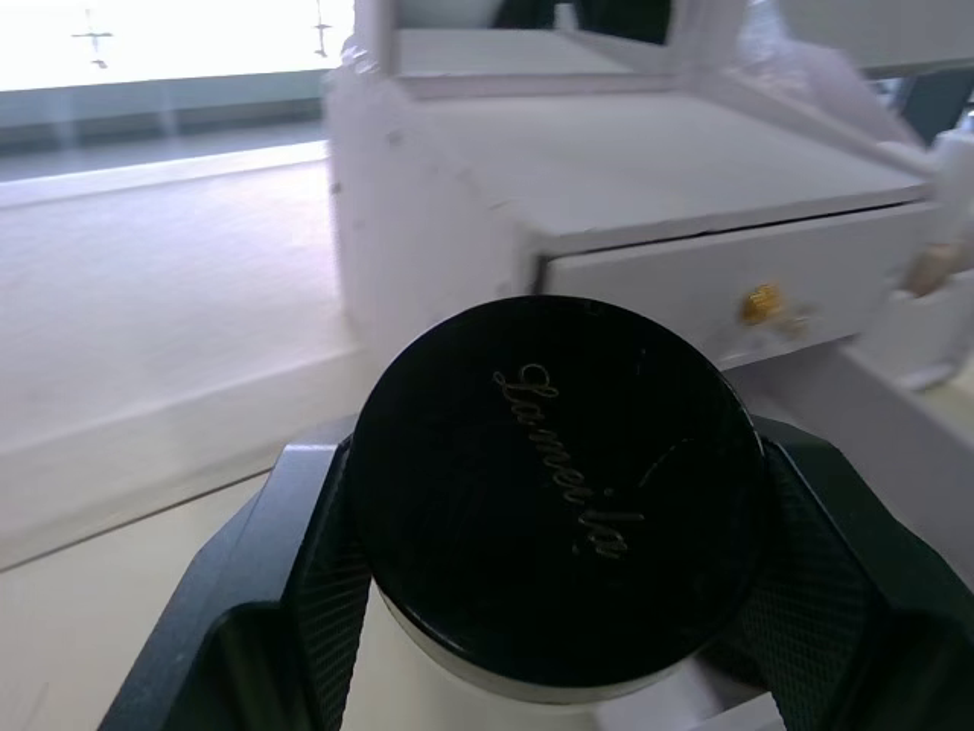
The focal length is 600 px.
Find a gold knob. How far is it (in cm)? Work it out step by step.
Pixel: (763, 305)
Edges: (740, 315), (780, 294)
Size in pixels = √((780 - 740)² + (315 - 294)²) = 45 px
Actual size ≈ 1.4 cm
Depth = focal length · actual size / size in pixels = 600 · 1.4 / 45 = 18.7 cm
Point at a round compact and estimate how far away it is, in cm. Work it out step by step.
Pixel: (556, 468)
Edges: (444, 323), (672, 665)
Size in pixels = √((672 - 444)² + (665 - 323)²) = 411 px
Actual size ≈ 4.9 cm
Depth = focal length · actual size / size in pixels = 600 · 4.9 / 411 = 7.2 cm
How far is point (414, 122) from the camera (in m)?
0.190
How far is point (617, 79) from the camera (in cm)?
26.0
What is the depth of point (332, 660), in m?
0.068
